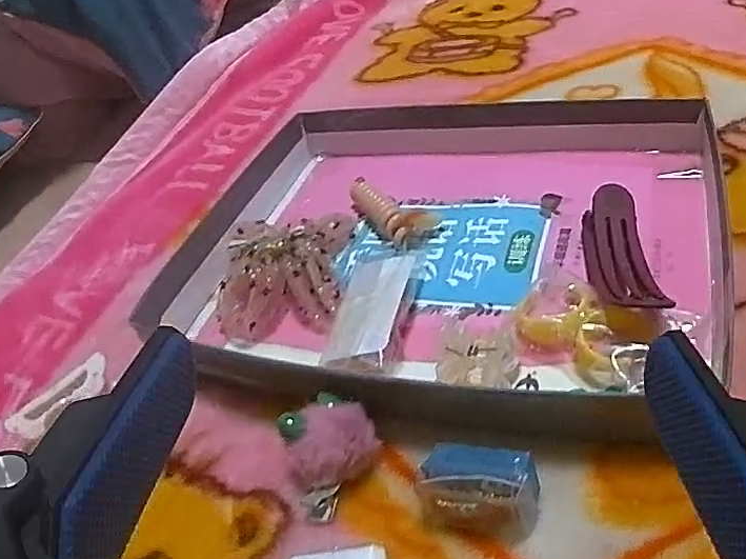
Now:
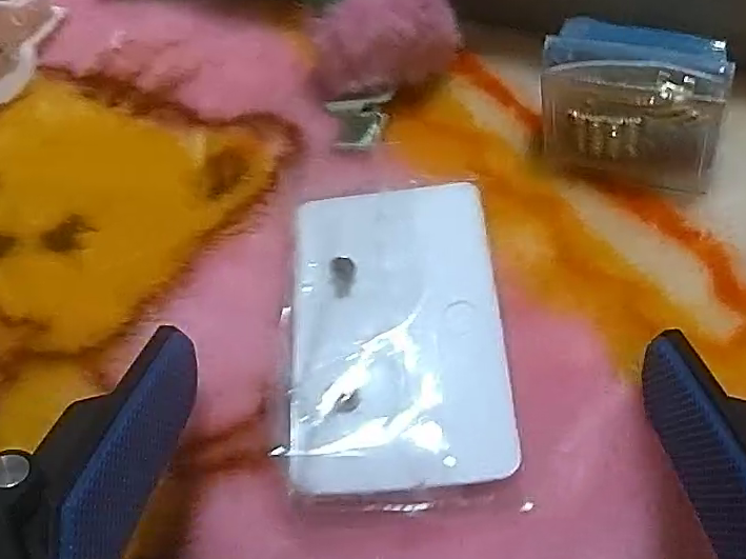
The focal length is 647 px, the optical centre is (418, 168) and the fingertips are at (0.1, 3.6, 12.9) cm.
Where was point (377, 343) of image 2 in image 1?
out of view
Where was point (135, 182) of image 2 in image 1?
[191, 530]
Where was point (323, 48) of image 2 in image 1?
[295, 464]
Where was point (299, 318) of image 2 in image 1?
out of view
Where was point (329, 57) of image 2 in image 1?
[299, 469]
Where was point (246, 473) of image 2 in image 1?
out of view
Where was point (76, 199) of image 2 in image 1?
[156, 539]
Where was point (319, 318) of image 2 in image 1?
out of view
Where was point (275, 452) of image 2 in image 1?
out of view
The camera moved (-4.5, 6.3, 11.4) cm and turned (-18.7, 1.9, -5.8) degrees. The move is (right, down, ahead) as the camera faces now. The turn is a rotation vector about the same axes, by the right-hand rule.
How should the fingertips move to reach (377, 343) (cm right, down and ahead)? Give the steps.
In image 1: out of view, so can't triangulate
Depth ≈ 11.7 cm
Right of the camera = (x − centre x) × depth / focal length = (377 − 418) × 11.7 / 647 = -0.7 cm
Down from the camera = (y − centre y) × depth / focal length = (343 − 168) × 11.7 / 647 = 3.2 cm
Offset = (right, down, depth) − fingertips = (-0.7, 3.2, 11.7) − (0.1, 3.6, 12.9) = (-0.8, -0.4, -1.2) cm
Would closing now pinch that exact spot? yes
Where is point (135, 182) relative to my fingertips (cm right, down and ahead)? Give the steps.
In image 1: (191, 530)
Lens distortion: too large to triangulate
Depth ≈ 17.0 cm
Right of the camera ≈ -8.0 cm
Down from the camera ≈ 0.4 cm
Offset = (right, down, depth) − fingertips = (-8.0, 0.4, 17.0) − (0.1, 3.6, 12.9) = (-8.1, -3.2, 4.1) cm
Would closing now pinch that exact spot? no
